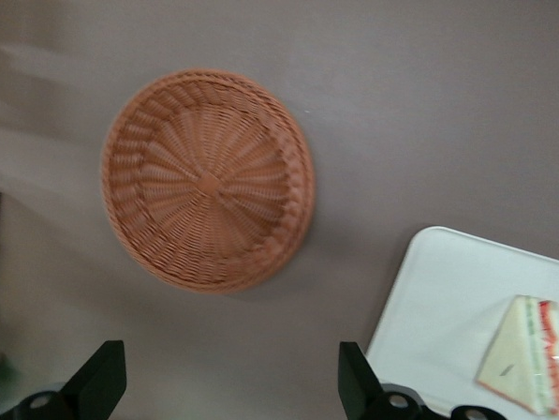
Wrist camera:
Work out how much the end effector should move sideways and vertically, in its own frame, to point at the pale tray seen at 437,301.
Right by 259 millimeters / down by 103 millimeters.
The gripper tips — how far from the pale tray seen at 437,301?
429 millimeters.
